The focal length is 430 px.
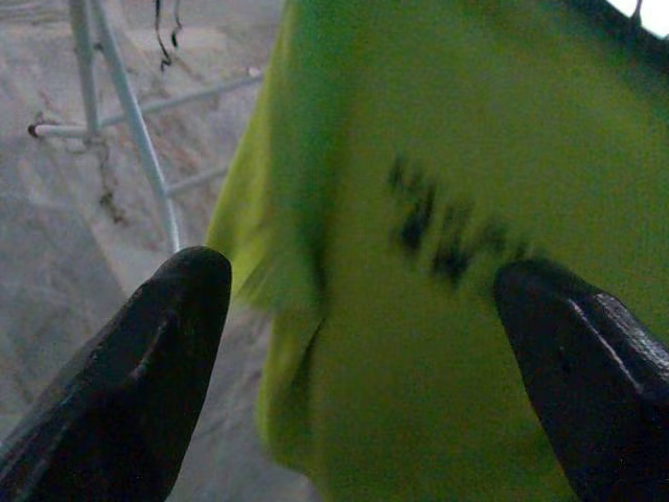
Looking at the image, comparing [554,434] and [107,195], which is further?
[107,195]

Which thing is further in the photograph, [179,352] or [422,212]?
[422,212]

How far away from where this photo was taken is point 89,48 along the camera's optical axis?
589 millimetres

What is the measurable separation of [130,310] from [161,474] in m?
0.026

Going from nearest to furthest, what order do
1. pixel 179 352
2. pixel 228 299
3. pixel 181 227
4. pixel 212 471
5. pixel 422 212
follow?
pixel 179 352 → pixel 228 299 → pixel 422 212 → pixel 212 471 → pixel 181 227

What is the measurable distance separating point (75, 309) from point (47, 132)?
44.6cm

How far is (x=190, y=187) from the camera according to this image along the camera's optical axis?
2.561ft

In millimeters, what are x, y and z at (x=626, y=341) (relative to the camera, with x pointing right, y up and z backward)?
(43, -14, -63)

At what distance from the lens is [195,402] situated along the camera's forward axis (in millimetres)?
77

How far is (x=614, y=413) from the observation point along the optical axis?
6.0 centimetres

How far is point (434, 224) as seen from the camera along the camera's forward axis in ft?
0.593

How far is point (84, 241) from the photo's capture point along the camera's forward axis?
32.69 inches

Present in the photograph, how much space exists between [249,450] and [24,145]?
0.814 m

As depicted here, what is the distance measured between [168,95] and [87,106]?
0.384 metres

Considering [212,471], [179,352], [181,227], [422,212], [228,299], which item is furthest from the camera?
[181,227]

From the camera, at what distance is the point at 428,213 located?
18.1cm

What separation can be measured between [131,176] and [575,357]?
1.008 m

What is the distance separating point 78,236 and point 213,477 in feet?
1.736

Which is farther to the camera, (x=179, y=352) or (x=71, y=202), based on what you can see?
(x=71, y=202)

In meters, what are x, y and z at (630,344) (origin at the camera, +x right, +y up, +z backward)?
(0.043, -0.014, -0.062)

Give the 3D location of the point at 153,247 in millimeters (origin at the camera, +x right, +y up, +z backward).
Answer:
(-372, 6, -847)

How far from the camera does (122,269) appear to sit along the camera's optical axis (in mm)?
814

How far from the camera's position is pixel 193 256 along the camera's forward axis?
0.087 meters
